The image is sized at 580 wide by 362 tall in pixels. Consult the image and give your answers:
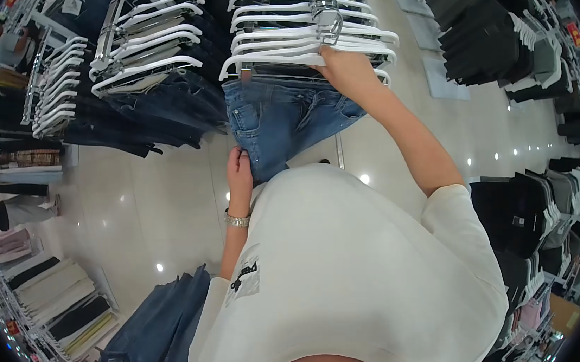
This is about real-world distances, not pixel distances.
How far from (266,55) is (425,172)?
0.372m

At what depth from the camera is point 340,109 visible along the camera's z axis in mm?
489

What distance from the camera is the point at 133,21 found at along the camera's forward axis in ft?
1.073

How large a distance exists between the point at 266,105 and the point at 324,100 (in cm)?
12.7

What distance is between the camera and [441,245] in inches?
8.61

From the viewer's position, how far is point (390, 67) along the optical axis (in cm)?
150.3

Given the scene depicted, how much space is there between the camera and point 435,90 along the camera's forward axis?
1.499 m

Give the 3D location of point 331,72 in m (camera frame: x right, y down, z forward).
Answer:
(0.075, -0.193, 0.347)

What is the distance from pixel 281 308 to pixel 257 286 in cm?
4.9

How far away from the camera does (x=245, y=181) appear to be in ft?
1.513

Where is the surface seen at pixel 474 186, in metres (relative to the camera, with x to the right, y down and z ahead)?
(1.401, 0.072, 1.181)

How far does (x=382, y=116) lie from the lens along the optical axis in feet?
1.129

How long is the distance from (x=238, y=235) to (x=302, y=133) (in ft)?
1.000

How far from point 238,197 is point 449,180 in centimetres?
43.6

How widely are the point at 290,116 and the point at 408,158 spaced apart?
284 millimetres

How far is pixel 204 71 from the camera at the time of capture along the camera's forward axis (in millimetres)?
513

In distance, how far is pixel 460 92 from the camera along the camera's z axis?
5.003 feet

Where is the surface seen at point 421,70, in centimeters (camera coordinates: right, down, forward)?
(119.4, -97.0, 147.9)
